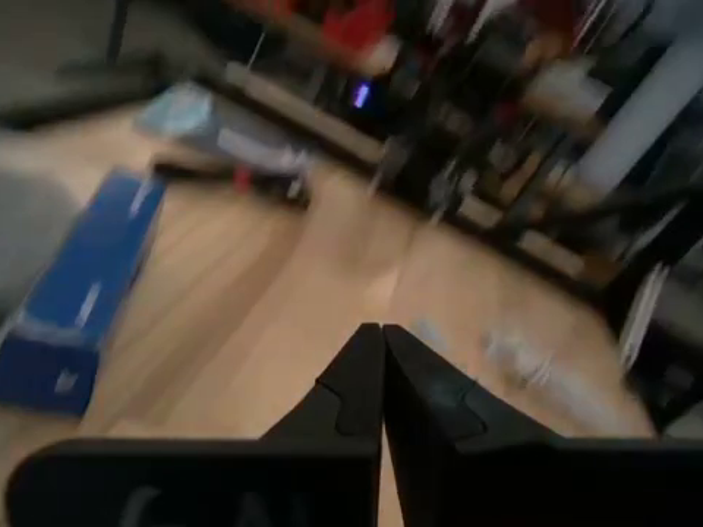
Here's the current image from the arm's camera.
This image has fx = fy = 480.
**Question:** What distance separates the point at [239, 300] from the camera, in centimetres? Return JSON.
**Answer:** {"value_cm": 38.5}

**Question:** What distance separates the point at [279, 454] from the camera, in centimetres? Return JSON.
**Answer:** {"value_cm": 3.5}

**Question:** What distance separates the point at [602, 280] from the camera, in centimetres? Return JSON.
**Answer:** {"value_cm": 75.3}

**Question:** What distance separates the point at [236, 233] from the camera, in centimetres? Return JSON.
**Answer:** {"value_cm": 46.1}

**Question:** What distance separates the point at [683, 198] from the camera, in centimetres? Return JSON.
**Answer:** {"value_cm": 65.4}

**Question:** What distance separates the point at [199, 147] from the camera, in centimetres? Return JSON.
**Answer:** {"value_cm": 55.9}

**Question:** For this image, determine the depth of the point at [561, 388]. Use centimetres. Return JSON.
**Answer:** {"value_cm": 51.5}

